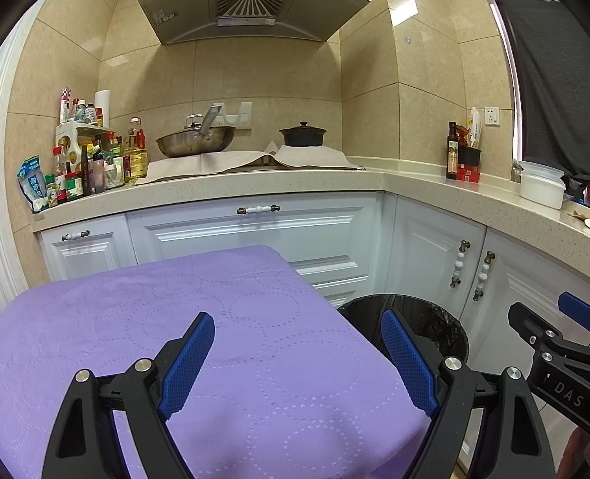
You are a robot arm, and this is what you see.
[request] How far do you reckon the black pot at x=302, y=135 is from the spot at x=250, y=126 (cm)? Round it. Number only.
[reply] 35
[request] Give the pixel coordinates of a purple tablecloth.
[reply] x=136, y=321
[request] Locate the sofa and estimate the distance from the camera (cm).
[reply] Not found.
